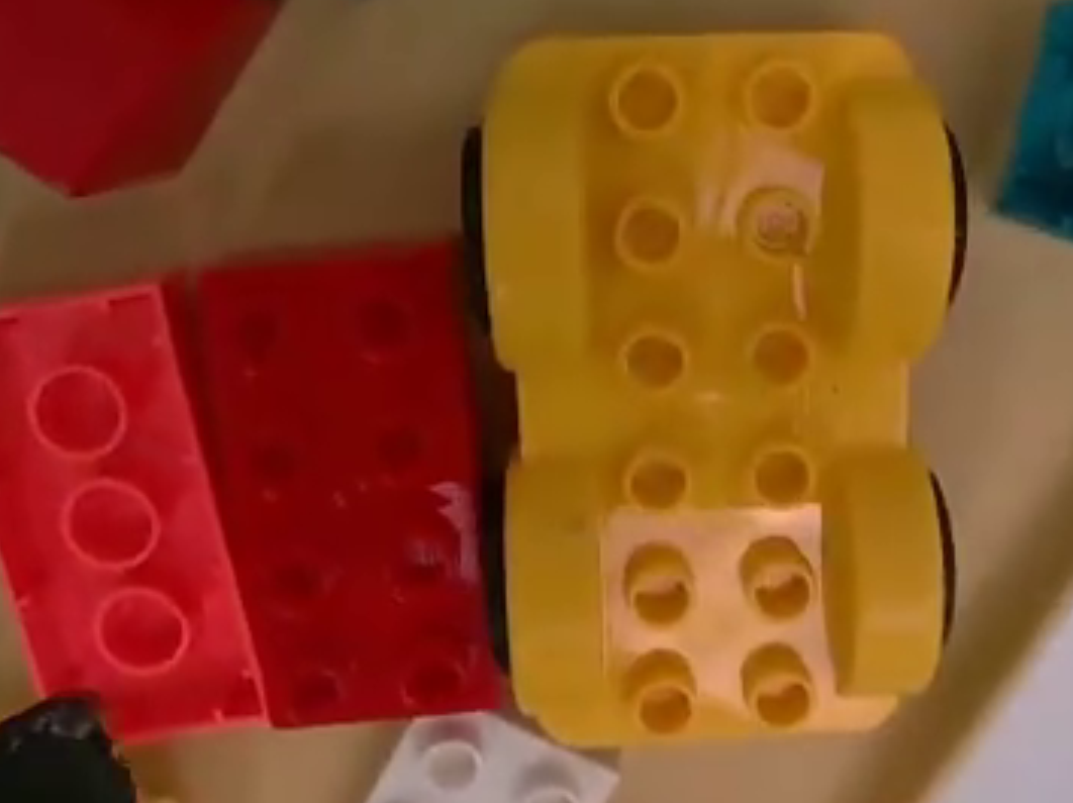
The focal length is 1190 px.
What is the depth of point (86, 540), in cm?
16.3
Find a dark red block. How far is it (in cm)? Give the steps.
Position in the image: (344, 480)
Opposite edges: (321, 255), (375, 718)
Size in pixels = √((375 − 321)² + (718 − 255)²) = 466 px
True size ≈ 6.4 cm
Depth = focal length × true size / size in pixels = 1190 × 6.4 / 466 = 16.3 cm
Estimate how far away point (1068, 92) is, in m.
0.160
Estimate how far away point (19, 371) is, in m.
0.159
